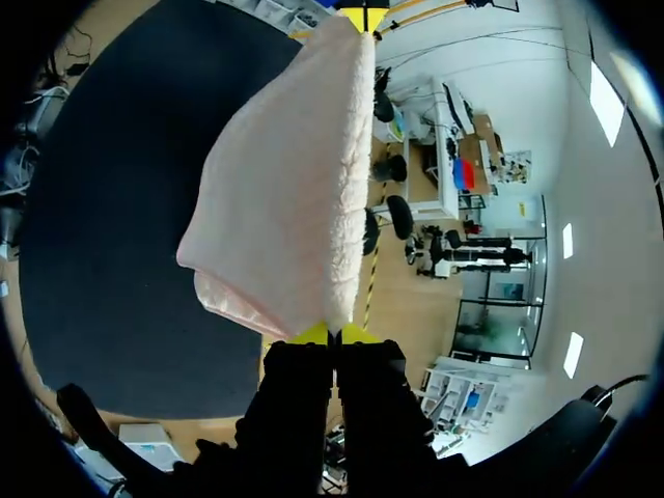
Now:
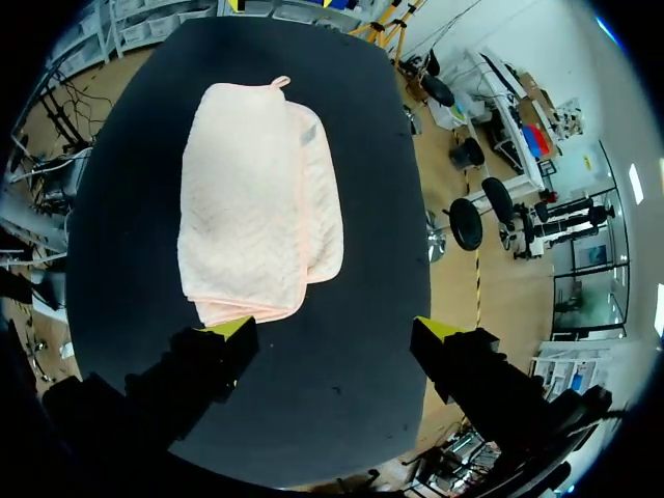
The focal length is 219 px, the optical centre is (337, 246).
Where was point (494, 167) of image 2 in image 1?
[418, 187]
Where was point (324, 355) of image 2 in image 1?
[178, 303]
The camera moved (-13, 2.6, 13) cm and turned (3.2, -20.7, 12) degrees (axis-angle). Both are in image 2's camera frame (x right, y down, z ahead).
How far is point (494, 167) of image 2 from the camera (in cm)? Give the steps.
In image 1: (418, 187)
Lens distortion: too large to triangulate
Depth by eye ≈ 187.5 cm
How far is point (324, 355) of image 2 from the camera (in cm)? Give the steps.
In image 1: (178, 303)
Lens distortion: too large to triangulate
Depth by eye ≈ 29.7 cm
